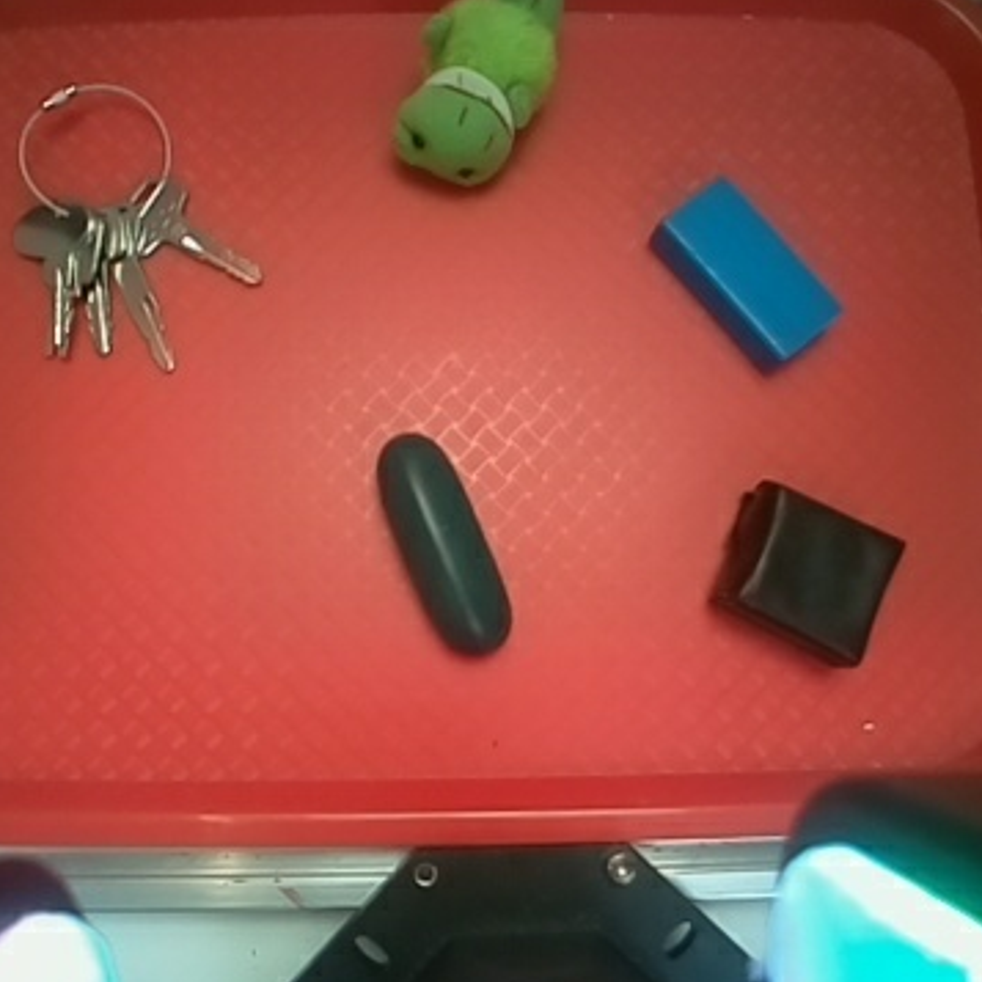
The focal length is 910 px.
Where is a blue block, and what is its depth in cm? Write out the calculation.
Location: (744, 270)
Edge pixels: (684, 205), (809, 344)
Size in pixels = √((809 − 684)² + (344 − 205)²) = 187 px
Real size ≈ 5.9 cm
Distance from the camera = focal length × real size ÷ size in pixels = 910 × 5.9 ÷ 187 = 28.7 cm
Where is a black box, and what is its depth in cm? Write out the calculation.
Location: (812, 568)
Edge pixels: (730, 537), (879, 608)
Size in pixels = √((879 − 730)² + (608 − 537)²) = 165 px
Real size ≈ 4.7 cm
Distance from the camera = focal length × real size ÷ size in pixels = 910 × 4.7 ÷ 165 = 25.9 cm
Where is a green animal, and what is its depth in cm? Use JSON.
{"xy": [479, 81], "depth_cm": 26.8}
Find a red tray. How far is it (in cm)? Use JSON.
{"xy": [171, 664], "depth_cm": 27.8}
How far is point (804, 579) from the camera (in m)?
0.260
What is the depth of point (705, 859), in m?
0.279
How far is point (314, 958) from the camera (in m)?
0.260
